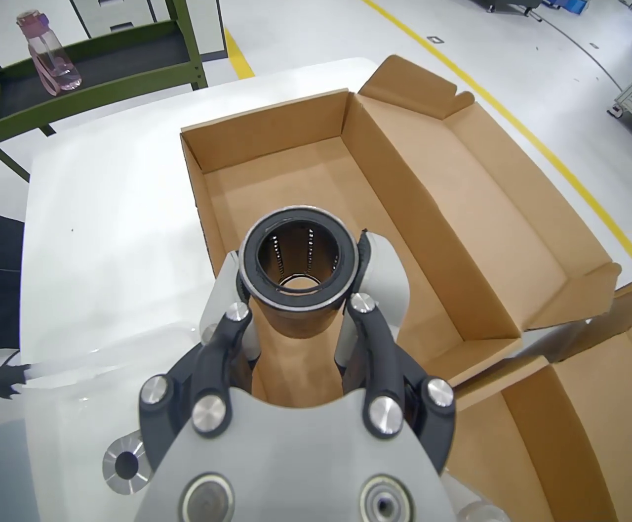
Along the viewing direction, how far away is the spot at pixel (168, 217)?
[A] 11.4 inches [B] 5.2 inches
[A] 11.4 inches
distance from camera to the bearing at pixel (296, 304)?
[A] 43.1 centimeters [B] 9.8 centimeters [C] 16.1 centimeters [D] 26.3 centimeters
[B] 9.8 centimeters
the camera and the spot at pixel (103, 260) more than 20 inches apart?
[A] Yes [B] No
[B] No
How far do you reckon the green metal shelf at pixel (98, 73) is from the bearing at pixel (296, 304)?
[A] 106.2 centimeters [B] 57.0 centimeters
[A] 106.2 centimeters
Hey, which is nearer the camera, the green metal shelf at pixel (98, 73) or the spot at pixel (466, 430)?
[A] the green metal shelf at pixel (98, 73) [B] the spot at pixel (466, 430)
[B] the spot at pixel (466, 430)
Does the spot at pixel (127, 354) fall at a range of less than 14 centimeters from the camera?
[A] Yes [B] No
[B] No
